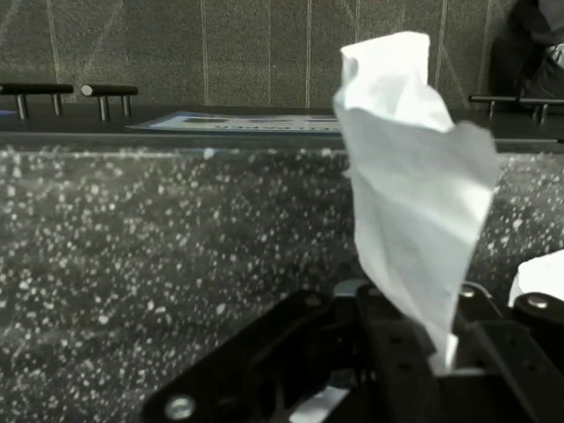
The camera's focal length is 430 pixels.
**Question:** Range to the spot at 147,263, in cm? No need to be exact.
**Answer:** It's about 18 centimeters away.

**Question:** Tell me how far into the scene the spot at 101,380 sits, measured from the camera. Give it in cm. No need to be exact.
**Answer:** Looks like 19 centimeters.

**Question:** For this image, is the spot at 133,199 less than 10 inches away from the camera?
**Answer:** Yes

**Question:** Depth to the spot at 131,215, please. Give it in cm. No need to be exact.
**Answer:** Roughly 17 centimeters from the viewpoint.

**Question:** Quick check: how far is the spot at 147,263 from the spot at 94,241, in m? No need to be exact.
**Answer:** Estimated: 0.02 meters.

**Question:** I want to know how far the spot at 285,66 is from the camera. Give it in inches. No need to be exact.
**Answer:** Looks like 38 inches.

